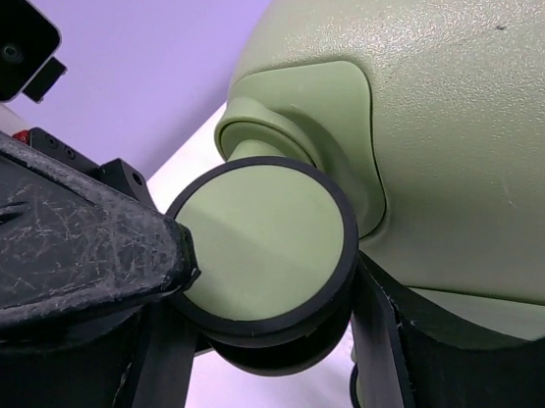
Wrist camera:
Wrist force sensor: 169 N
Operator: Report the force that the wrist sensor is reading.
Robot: The wrist force sensor reads 169 N.
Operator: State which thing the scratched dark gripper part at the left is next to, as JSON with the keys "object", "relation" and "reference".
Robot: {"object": "scratched dark gripper part", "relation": "next to", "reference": "pale green wheel with a black rim"}
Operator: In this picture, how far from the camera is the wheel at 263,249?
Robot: 10.2cm
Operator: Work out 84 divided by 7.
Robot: It's 12.
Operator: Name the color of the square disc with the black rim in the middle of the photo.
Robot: It's round, not square, and pale green.
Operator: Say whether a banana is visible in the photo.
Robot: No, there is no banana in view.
